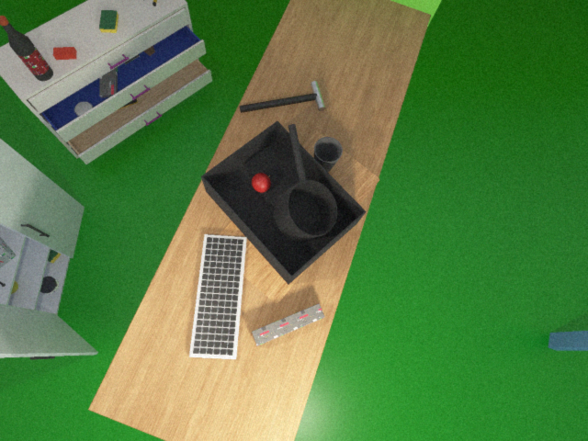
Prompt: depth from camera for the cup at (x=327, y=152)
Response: 1.31 m.

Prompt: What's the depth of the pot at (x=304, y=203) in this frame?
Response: 1.24 m.

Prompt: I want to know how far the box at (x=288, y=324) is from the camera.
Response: 1.12 m.

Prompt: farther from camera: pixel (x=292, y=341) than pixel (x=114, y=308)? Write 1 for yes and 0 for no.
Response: 0

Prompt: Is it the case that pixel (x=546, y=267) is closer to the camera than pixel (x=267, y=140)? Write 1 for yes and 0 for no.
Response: 0

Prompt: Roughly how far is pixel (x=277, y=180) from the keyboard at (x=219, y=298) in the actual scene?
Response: 0.42 m.

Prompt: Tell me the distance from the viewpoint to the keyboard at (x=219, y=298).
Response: 1.15 m.

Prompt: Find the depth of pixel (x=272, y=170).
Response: 1.30 m.

